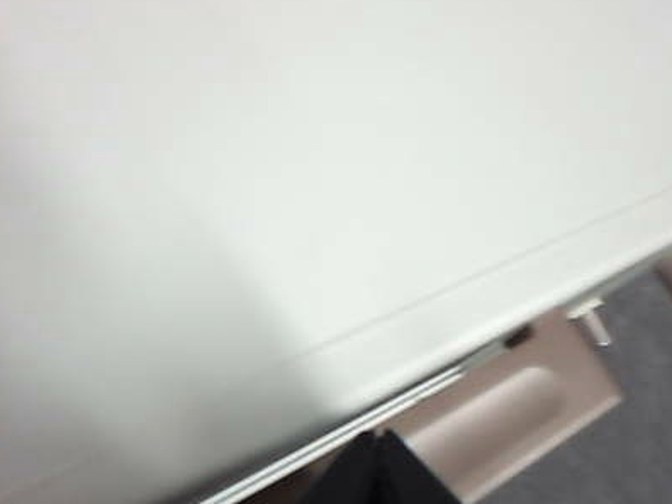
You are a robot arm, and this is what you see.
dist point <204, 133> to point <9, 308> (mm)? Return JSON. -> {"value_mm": 55}
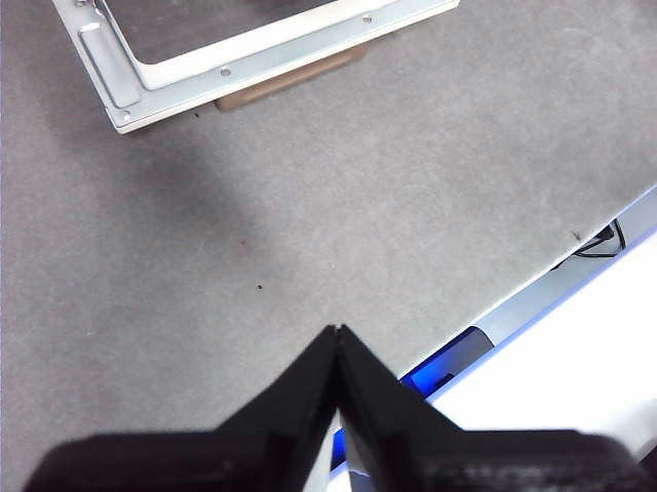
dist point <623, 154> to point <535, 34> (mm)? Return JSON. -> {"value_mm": 139}
